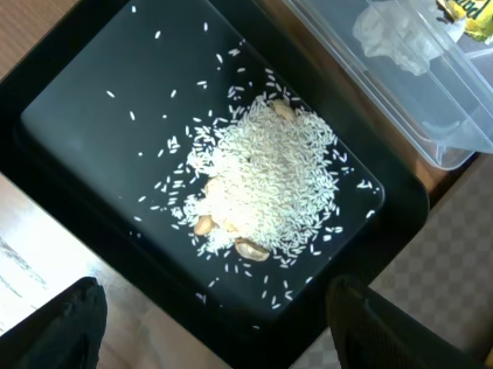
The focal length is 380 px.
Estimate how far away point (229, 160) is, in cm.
28.6
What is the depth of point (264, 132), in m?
0.29
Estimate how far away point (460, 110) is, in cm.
23.0
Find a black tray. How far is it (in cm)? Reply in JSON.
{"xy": [55, 132], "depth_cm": 27.0}
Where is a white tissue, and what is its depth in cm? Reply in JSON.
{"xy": [395, 39], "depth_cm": 23.4}
